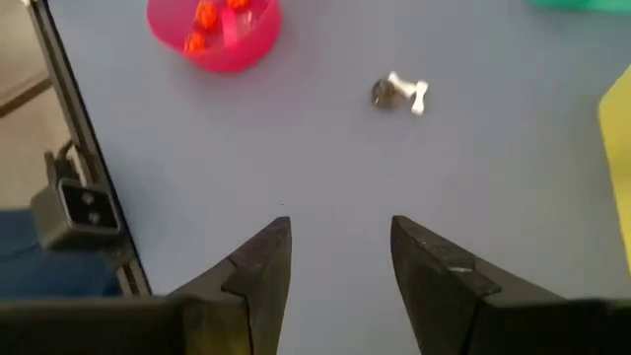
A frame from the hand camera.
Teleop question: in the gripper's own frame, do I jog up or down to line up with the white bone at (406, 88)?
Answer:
up
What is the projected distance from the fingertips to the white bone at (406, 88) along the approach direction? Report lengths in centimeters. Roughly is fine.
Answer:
16 cm
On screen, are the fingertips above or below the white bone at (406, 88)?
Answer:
below
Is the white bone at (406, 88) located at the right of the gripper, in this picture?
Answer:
yes
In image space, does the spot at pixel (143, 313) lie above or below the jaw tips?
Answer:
below
